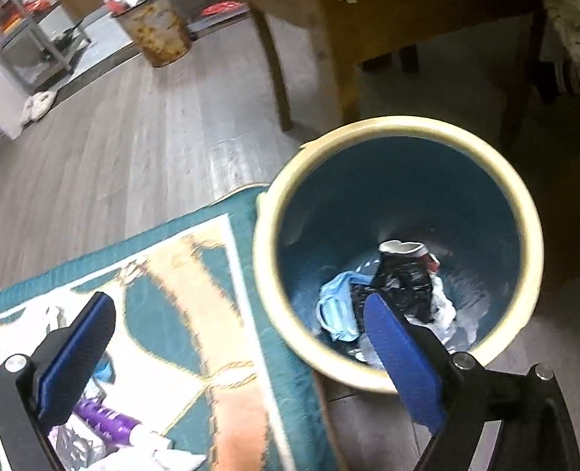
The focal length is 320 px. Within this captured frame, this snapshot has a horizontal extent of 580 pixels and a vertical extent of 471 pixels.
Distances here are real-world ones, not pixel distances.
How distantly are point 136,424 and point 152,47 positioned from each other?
3.943ft

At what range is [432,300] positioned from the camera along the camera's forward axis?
1.241 feet

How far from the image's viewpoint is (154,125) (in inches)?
34.14

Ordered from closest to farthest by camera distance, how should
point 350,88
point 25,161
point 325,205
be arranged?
point 350,88 < point 325,205 < point 25,161

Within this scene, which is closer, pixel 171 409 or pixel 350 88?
pixel 171 409

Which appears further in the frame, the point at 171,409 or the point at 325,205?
the point at 325,205

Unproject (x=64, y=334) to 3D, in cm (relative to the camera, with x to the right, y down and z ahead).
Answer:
(-6.4, 3.1, 7.3)

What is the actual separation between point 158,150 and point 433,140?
72.7 centimetres

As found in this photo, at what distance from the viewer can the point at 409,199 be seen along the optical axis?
389 mm

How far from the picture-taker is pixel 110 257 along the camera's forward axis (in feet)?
1.15

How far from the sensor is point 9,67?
3.953 ft

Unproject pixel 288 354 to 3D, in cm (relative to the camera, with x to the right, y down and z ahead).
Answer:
(0.1, 10.0, 25.9)

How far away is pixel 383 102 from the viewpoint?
0.68 m

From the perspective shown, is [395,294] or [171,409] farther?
[395,294]

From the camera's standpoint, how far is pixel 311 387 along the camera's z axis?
0.846ft

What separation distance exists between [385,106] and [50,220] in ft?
3.27

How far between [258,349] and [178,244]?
146 mm

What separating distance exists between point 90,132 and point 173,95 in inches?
14.70

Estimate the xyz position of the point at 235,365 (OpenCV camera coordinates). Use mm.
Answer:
(-44, 113, 261)

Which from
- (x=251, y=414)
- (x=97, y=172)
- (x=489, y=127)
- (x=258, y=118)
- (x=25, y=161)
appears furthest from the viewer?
(x=25, y=161)

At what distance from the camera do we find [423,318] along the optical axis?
0.37 metres

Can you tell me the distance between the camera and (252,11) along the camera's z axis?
1.530 ft

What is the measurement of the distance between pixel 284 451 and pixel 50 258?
2.715 feet
